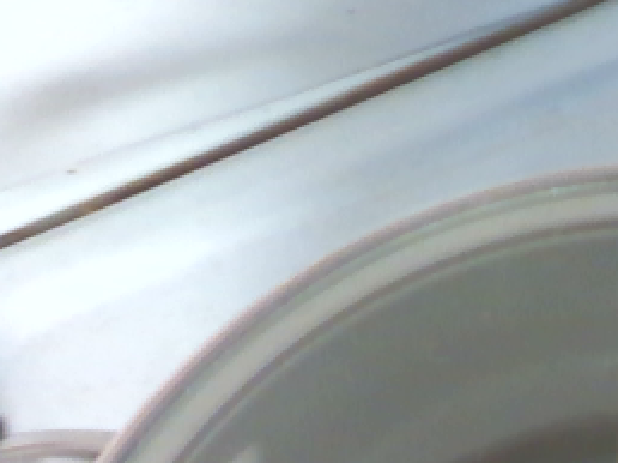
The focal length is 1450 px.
The surface at x=94, y=183 appears at a camera distance of 30 cm.
The surface at x=44, y=197 and the surface at x=571, y=10 sit about 11 cm from each other.
The distance between the lens and the surface at x=192, y=219 is 30 cm.
The surface at x=65, y=351 is at a depth of 30 cm.
